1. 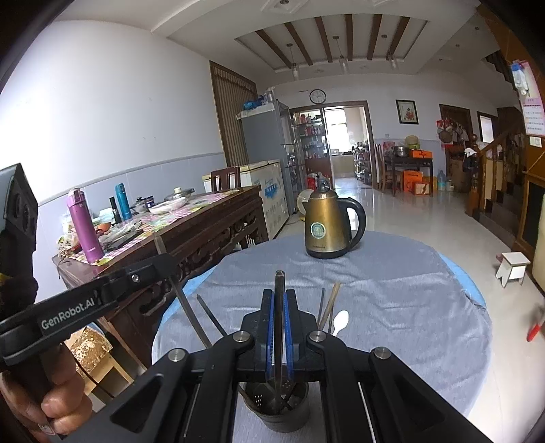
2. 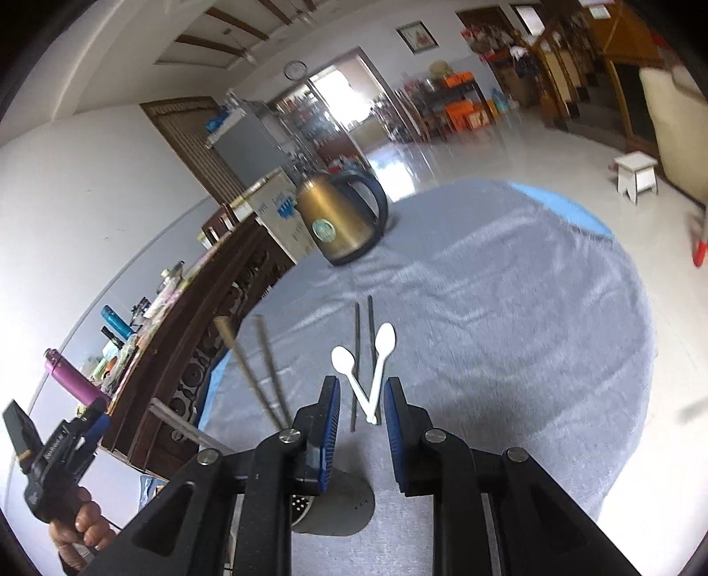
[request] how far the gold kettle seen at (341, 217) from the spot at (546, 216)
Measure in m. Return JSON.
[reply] {"answer_m": 0.41}
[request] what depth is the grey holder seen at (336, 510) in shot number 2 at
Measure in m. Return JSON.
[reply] {"answer_m": 0.18}
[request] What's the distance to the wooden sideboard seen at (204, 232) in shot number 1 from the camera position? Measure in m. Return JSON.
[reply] {"answer_m": 0.73}
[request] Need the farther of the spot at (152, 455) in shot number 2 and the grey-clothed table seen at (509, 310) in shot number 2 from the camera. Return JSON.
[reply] {"answer": "spot at (152, 455) in shot number 2"}
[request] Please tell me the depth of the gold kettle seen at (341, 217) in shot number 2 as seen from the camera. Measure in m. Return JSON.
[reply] {"answer_m": 0.56}
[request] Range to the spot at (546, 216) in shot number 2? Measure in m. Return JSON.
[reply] {"answer_m": 0.36}
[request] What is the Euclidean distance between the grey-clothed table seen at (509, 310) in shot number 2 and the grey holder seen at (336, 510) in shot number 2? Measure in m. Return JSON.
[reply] {"answer_m": 0.29}
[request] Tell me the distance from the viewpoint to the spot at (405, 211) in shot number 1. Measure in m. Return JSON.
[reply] {"answer_m": 2.62}
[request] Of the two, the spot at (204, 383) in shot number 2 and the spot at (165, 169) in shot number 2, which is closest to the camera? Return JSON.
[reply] {"answer": "spot at (204, 383) in shot number 2"}
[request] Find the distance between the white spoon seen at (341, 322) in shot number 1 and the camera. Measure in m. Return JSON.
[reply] {"answer_m": 0.41}
